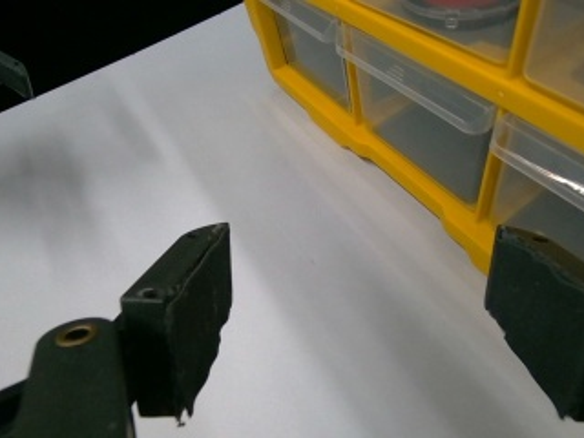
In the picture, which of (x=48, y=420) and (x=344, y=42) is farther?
(x=344, y=42)

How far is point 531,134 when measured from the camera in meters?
0.153

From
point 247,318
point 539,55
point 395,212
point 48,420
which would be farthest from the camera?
point 395,212

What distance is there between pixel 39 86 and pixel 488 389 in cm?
61.4

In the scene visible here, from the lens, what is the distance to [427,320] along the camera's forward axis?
8.78 inches

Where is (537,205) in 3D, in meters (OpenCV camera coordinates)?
(0.120, -0.007, 0.185)

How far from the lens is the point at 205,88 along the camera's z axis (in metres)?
0.435

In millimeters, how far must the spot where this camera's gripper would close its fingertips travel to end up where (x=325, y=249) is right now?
160

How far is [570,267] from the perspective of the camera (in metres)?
0.075

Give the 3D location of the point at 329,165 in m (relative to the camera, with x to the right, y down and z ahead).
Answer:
(0.031, -0.043, 0.319)

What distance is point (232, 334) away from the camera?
0.248 meters

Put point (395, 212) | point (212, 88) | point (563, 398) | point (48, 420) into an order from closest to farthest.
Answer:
point (48, 420) → point (563, 398) → point (395, 212) → point (212, 88)

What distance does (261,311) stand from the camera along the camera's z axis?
25.3 centimetres

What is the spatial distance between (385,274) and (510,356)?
0.268 feet

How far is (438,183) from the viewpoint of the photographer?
24.8cm

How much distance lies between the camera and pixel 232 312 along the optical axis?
0.258m

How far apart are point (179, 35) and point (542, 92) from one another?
0.492m

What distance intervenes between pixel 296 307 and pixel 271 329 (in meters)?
0.020

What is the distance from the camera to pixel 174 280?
0.245 feet

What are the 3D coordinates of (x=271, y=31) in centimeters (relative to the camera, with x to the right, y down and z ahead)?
(-1.8, -16.5, 35.1)

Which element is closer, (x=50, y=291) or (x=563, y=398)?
(x=563, y=398)

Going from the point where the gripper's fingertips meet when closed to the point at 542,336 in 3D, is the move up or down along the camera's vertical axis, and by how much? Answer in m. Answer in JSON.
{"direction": "down", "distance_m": 0.018}

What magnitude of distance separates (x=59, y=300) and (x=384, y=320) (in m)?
0.233

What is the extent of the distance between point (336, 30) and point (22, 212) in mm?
317

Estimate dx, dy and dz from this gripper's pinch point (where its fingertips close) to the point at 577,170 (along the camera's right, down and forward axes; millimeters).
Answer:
(90, -25, 29)

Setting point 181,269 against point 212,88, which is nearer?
point 181,269

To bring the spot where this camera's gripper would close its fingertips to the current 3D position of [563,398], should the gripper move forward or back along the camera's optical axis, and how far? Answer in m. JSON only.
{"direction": "back", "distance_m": 0.040}
